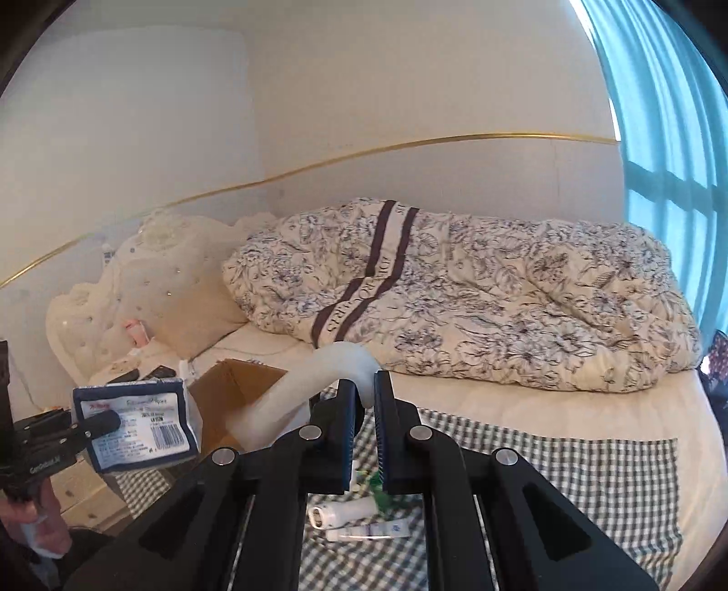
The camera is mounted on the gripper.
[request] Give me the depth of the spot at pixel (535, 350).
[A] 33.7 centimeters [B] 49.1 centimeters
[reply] [B]
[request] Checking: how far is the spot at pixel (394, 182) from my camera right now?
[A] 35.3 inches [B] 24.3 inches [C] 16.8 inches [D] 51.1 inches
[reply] [D]
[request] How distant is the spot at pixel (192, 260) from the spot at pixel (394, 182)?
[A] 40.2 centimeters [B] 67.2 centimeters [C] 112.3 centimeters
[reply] [C]
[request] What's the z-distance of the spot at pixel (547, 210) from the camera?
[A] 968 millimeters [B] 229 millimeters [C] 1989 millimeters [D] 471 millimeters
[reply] [A]
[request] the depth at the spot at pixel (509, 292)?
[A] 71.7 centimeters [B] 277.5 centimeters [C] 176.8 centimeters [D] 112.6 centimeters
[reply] [A]
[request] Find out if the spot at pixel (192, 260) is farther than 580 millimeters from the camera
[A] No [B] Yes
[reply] [B]
